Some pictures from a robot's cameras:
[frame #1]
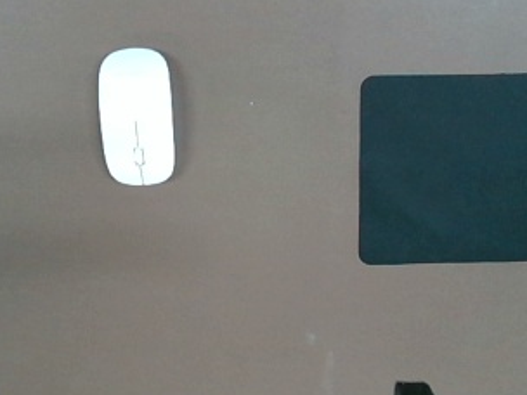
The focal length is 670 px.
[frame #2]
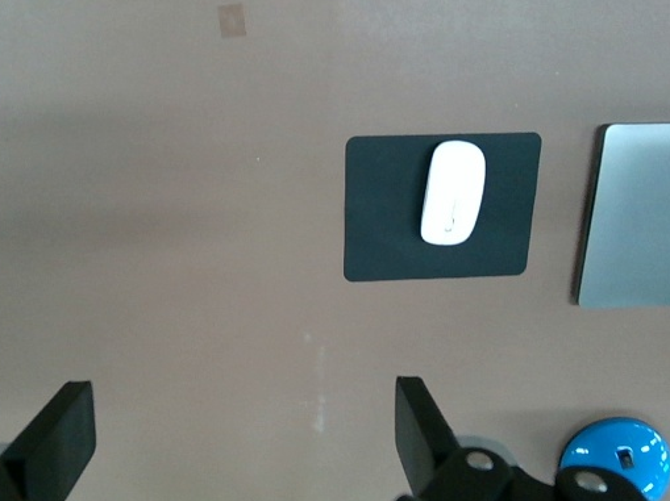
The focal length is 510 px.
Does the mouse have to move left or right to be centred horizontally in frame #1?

Right.

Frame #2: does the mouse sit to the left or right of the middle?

Right.

